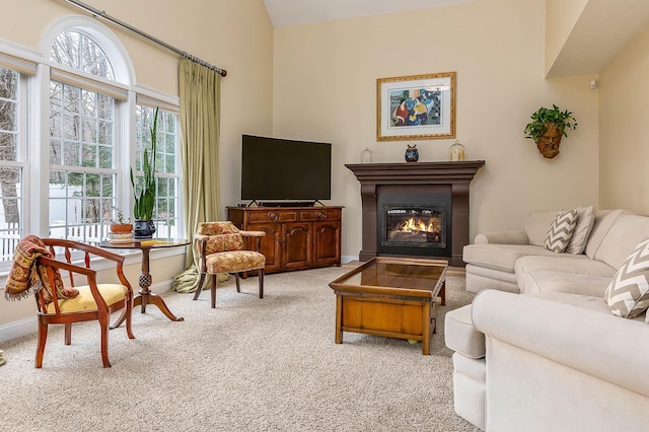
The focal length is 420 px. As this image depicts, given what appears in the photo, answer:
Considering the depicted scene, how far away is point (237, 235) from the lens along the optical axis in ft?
14.1

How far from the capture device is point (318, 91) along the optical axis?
639cm

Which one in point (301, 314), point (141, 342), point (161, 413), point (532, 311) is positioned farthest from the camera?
point (301, 314)

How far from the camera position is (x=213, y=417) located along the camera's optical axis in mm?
1881

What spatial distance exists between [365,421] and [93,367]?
1.62m

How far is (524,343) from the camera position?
4.91 feet

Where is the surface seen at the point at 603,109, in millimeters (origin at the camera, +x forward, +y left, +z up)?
(5008, -3331, 1276)

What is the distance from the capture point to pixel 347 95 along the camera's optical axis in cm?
627

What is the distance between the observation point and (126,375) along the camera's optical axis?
2.31m

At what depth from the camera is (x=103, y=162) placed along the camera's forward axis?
384 cm

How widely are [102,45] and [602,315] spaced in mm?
4155

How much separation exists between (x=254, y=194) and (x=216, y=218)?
682 millimetres

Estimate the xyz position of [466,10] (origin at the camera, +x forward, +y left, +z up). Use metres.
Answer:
(5.72, -1.94, 2.80)

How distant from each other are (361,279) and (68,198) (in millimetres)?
2530

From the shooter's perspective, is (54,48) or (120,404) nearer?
(120,404)

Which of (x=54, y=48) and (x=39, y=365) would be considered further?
(x=54, y=48)

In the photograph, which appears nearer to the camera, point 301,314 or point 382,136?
point 301,314

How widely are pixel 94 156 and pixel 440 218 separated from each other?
421 cm

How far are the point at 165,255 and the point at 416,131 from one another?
369cm

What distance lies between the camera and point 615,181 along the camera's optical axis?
465cm

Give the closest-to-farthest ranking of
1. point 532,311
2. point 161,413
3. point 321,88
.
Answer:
1. point 532,311
2. point 161,413
3. point 321,88

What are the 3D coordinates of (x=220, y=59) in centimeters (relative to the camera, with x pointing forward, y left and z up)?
(518, 128, 193)

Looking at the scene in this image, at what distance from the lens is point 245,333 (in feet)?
10.1
